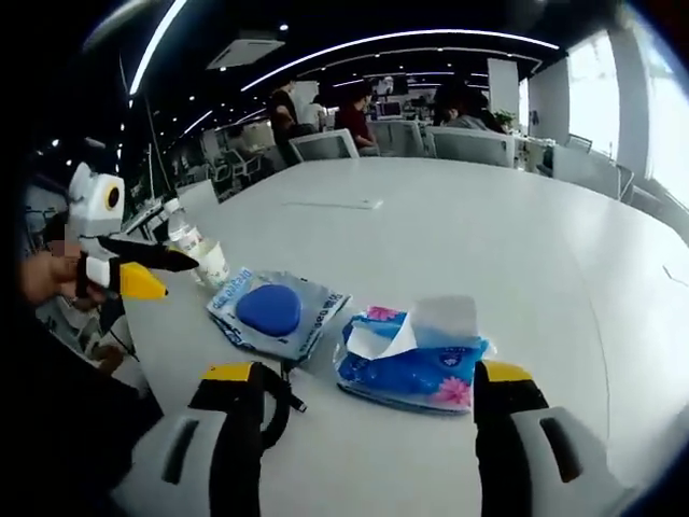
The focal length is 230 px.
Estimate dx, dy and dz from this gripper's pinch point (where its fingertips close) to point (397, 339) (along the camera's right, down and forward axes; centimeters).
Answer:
(1.6, 0.5, 4.3)

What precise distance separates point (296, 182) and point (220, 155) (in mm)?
4085

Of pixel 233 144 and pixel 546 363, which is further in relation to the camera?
pixel 233 144

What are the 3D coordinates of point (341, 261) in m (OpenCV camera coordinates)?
(-0.038, -0.003, 0.402)

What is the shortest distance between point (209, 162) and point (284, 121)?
2.389m

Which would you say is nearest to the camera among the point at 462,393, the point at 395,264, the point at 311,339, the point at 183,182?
the point at 462,393

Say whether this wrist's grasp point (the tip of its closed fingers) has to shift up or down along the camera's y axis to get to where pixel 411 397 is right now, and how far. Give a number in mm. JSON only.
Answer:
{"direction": "down", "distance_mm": 71}

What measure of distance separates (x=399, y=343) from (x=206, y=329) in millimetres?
316

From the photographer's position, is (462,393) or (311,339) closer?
(462,393)

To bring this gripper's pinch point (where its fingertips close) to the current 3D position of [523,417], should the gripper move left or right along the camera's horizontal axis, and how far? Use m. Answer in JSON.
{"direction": "right", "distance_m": 0.043}

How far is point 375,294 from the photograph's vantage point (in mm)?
327

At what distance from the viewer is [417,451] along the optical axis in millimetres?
152

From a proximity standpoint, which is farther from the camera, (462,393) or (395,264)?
(395,264)

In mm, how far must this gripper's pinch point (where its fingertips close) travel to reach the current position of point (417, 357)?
91

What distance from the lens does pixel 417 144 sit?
131.1 cm

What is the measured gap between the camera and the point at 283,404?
0.196m

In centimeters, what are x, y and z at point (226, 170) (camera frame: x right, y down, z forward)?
(-260.7, -175.7, 352.1)

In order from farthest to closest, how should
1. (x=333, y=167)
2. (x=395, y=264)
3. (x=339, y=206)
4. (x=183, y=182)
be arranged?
(x=183, y=182)
(x=333, y=167)
(x=339, y=206)
(x=395, y=264)

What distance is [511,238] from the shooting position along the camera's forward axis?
0.397 metres

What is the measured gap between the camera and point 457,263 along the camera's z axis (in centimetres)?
35.9

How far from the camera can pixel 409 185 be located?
68.4cm

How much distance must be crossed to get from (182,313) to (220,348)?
0.157 m

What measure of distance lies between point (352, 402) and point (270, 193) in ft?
2.750

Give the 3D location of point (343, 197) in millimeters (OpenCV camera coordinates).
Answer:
(-57, -194, 660)

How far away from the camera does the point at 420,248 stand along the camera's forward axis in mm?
406

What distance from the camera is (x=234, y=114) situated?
3638 millimetres

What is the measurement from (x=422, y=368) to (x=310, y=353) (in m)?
0.130
